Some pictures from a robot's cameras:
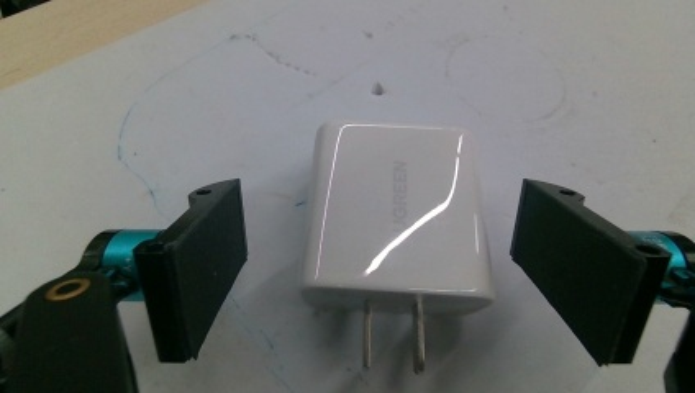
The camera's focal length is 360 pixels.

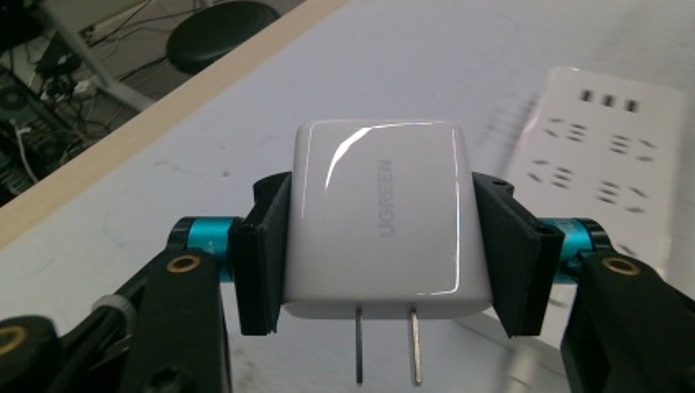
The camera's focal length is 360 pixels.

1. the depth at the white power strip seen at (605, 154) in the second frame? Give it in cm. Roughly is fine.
22 centimetres
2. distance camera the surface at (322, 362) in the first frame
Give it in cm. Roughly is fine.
10 centimetres
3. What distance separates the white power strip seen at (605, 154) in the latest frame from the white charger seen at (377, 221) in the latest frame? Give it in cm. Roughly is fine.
20 centimetres
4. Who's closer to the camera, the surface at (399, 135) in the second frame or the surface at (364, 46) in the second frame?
The surface at (399, 135) in the second frame
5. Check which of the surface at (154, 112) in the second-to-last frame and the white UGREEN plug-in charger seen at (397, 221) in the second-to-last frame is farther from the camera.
The surface at (154, 112) in the second-to-last frame
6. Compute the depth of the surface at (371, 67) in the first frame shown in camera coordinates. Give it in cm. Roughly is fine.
15 centimetres
